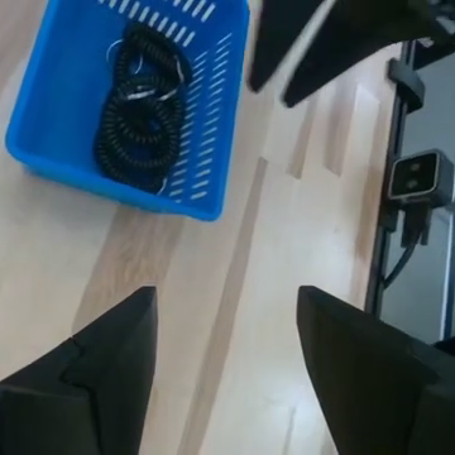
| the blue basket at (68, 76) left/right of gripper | left |
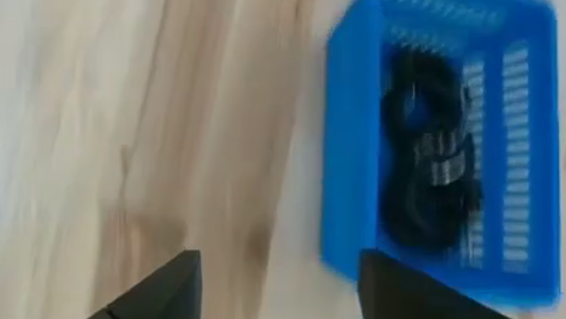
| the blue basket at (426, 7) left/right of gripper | right |
